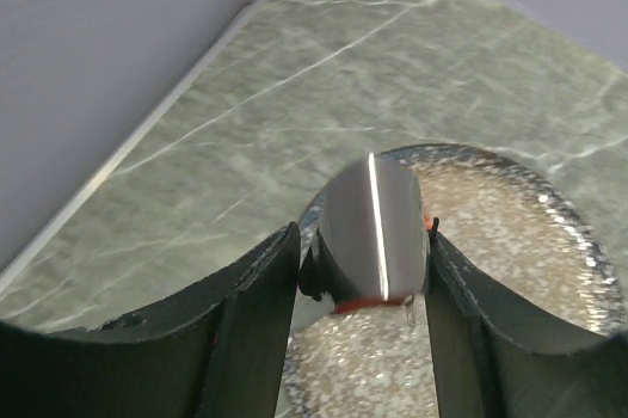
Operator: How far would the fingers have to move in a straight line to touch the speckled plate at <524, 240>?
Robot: roughly 27.6 centimetres
